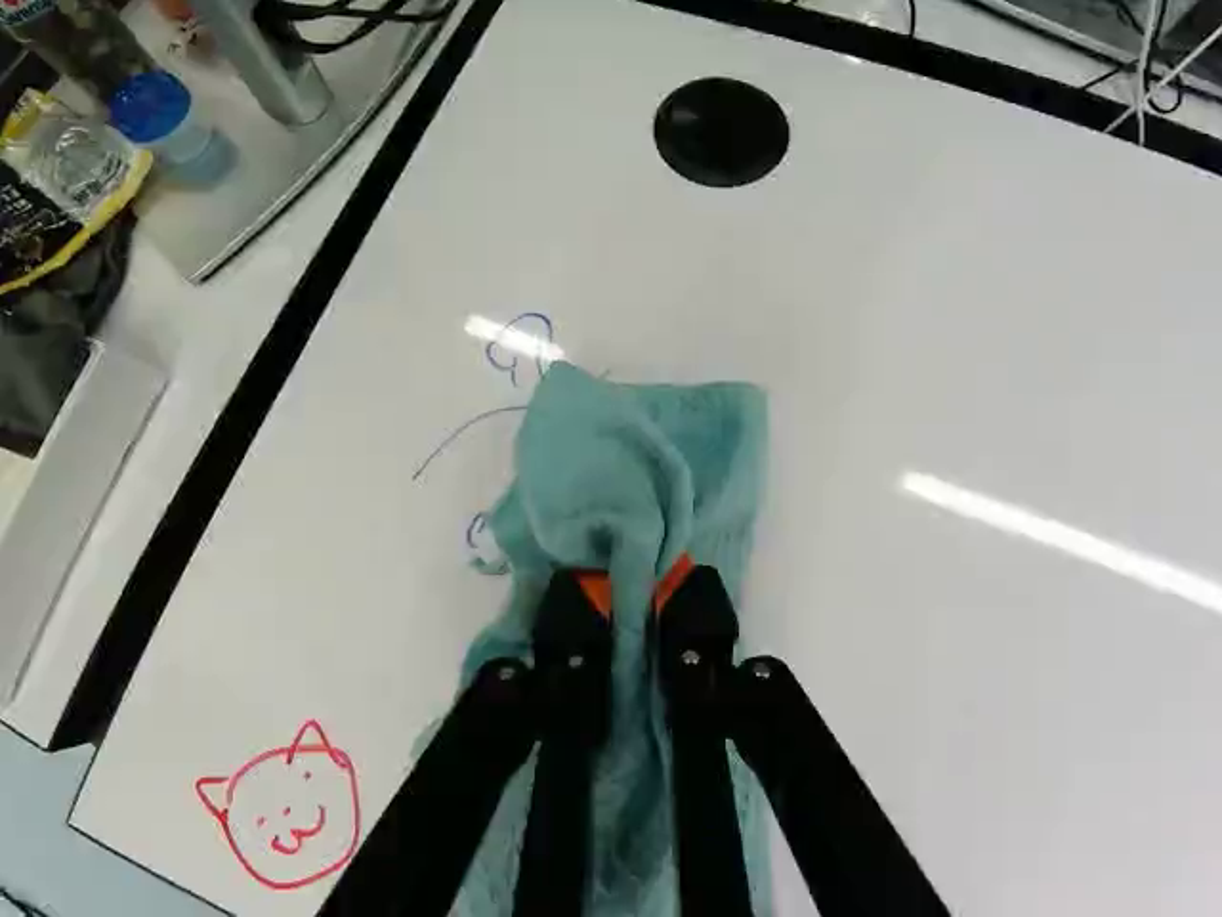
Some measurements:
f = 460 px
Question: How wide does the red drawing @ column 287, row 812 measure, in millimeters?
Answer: 69 mm

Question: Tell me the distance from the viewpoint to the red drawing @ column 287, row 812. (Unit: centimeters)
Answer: 21.4 cm

